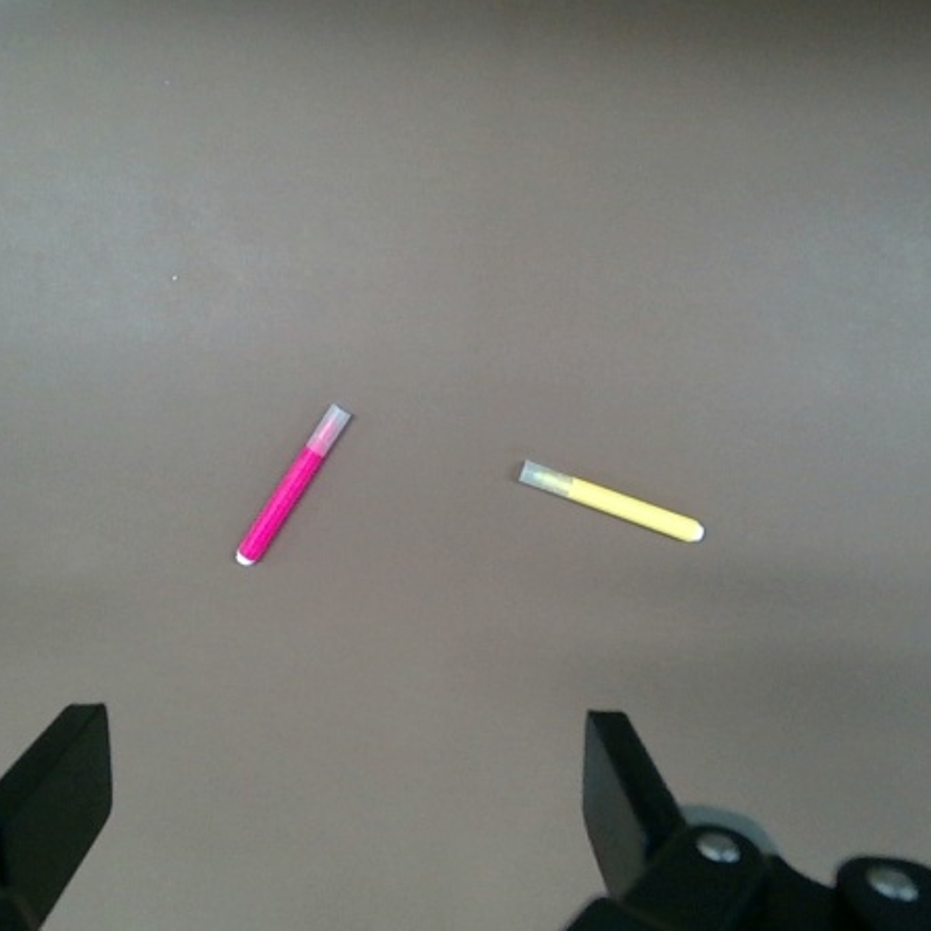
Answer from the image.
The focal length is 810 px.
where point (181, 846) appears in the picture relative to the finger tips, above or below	Below.
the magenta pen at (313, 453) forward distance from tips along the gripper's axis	411 mm.
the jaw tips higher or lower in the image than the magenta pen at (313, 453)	Lower.
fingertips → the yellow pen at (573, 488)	423 mm.
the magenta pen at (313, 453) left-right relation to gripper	Left.
